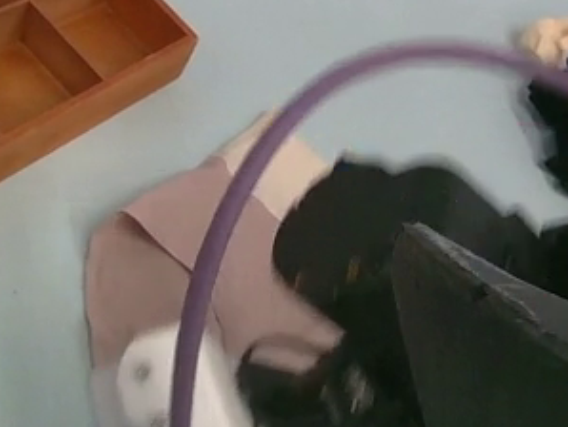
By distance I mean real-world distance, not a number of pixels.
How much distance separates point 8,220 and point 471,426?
1.324 ft

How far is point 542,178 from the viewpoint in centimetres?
69.7

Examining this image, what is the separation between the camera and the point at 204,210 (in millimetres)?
527

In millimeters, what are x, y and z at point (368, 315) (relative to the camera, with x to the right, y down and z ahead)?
(28, 34, 261)

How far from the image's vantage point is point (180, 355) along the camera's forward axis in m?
0.261

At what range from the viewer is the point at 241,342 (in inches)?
19.39

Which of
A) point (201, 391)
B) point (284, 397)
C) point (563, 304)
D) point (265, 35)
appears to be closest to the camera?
point (563, 304)

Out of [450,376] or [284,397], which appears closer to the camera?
[450,376]

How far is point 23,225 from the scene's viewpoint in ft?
1.526

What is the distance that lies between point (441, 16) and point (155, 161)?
0.375m

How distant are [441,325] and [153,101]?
18.05 inches

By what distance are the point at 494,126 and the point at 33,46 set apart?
42.0cm

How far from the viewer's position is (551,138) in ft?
2.395

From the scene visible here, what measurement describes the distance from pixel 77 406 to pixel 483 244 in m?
0.279

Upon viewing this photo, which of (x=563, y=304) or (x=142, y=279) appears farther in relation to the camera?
(x=142, y=279)

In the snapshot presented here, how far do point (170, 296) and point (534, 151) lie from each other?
392 mm

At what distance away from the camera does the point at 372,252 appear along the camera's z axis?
0.243m

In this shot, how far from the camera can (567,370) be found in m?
0.087

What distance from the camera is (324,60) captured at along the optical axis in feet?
2.152

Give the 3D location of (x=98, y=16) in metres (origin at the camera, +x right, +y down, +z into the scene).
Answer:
(-0.147, -0.156, 0.567)

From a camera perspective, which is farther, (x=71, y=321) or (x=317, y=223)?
(x=71, y=321)

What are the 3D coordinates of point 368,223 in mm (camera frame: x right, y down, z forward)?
(27, 3, 251)

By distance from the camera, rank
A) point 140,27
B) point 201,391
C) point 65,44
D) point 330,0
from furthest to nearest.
point 330,0 > point 140,27 > point 65,44 > point 201,391
